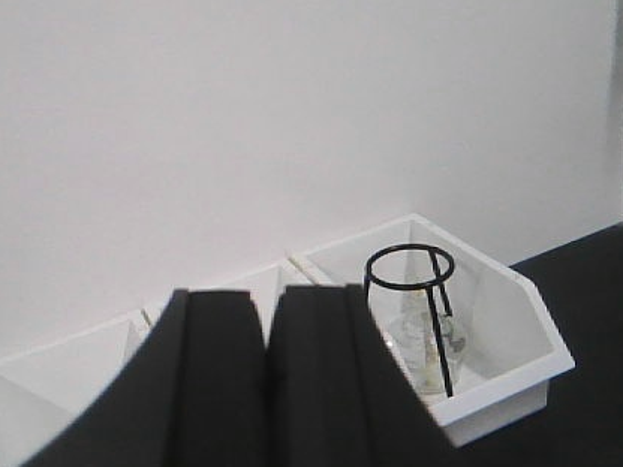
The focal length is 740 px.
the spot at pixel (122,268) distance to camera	70.2 centimetres
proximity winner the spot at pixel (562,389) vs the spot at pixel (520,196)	The spot at pixel (562,389)
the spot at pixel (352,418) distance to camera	8.8 centimetres
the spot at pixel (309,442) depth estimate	8.4 centimetres
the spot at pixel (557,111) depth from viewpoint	87.8 centimetres
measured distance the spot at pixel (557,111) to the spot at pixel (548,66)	5.8 centimetres
